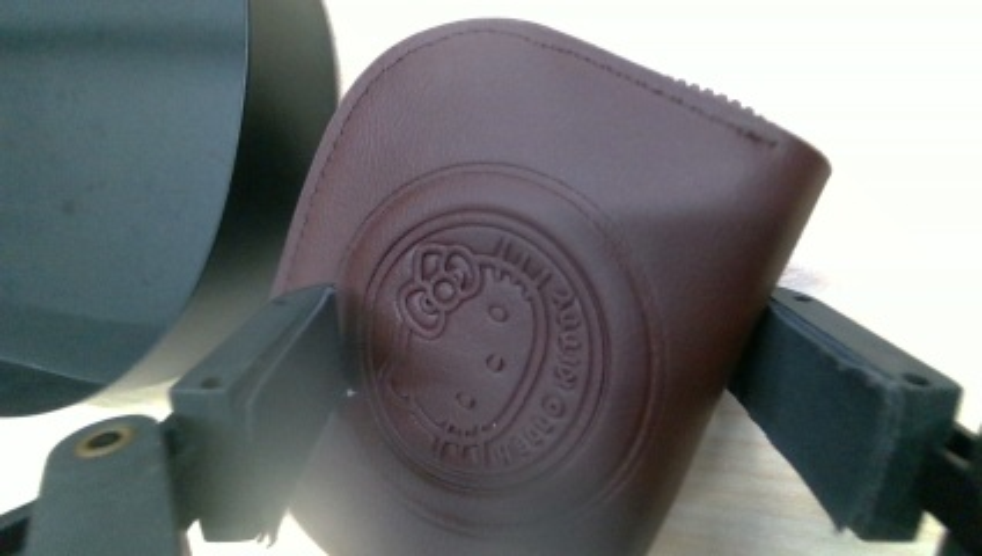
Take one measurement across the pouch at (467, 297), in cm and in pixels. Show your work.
True span ≈ 8.3 cm
Edges: (294, 215), (706, 411)
Span in the image = √((706 − 294)² + (411 − 215)²) = 456 px
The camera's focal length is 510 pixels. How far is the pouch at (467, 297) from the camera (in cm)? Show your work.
Depth = focal length × true span ÷ span in the image = 510 × 8.3 ÷ 456 = 9.3 cm
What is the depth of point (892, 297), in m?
0.096
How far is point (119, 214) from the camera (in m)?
0.140
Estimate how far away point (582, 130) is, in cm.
8.2
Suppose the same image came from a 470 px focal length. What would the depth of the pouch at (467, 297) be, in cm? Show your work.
Depth = focal length × true span ÷ span in the image = 470 × 8.3 ÷ 456 = 8.6 cm
